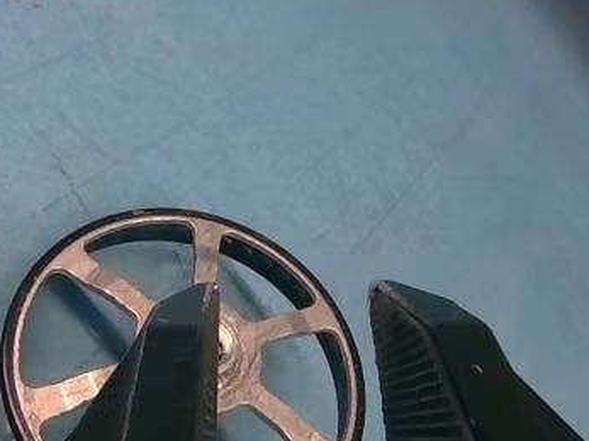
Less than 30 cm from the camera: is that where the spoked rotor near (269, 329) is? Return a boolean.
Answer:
True
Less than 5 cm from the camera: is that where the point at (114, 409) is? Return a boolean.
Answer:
False
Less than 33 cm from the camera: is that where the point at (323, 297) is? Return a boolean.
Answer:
True
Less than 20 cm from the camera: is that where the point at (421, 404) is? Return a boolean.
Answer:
True
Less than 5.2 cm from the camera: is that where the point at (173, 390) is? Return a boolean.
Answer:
False
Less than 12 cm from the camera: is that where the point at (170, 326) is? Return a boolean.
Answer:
True
